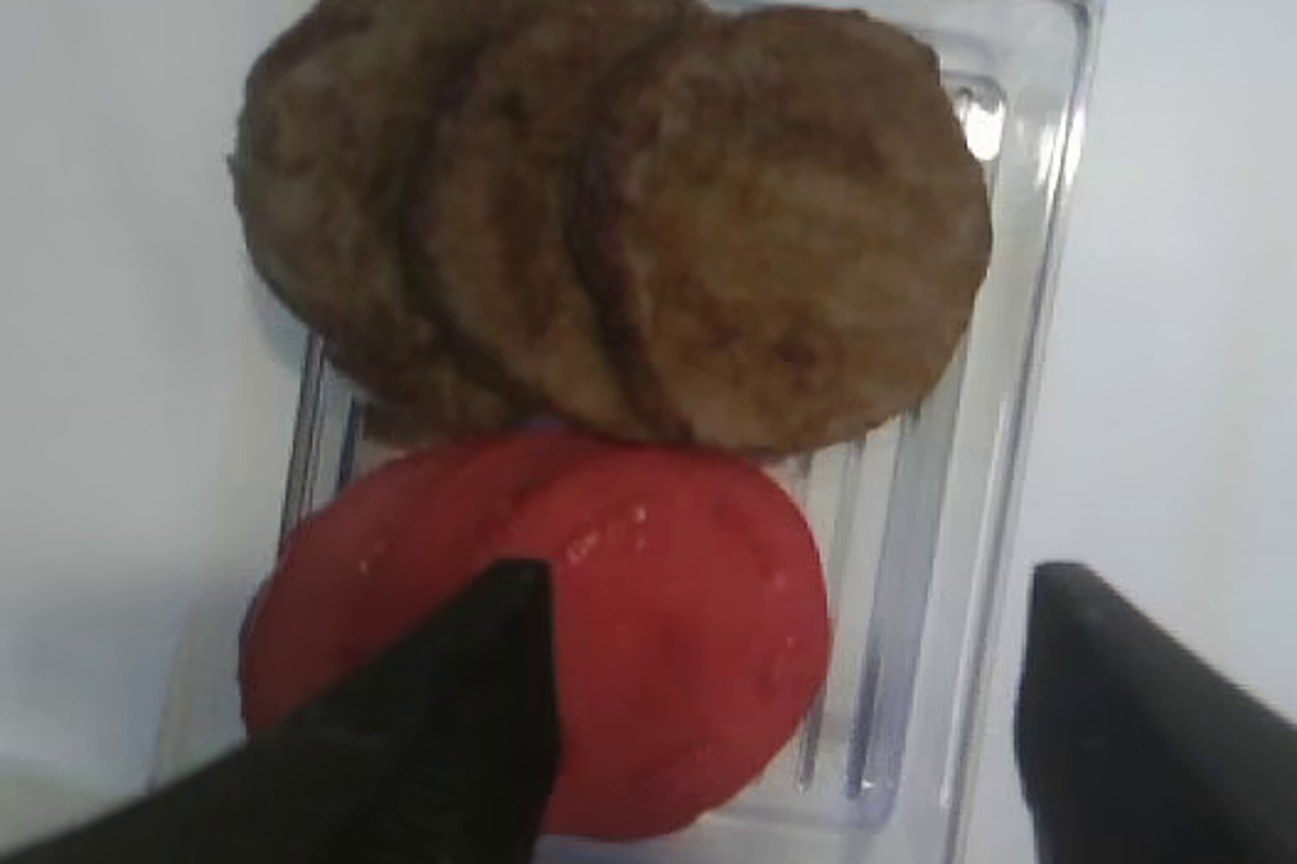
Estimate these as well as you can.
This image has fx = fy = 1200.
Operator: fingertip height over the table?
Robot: 147 millimetres
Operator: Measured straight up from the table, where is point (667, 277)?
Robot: 53 millimetres
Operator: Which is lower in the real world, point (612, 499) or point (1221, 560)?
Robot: point (1221, 560)
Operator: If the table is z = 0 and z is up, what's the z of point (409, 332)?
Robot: 53 millimetres
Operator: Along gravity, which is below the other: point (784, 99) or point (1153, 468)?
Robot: point (1153, 468)
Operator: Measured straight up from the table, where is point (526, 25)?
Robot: 55 millimetres
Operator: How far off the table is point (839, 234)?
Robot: 33 millimetres
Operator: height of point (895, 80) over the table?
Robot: 31 millimetres
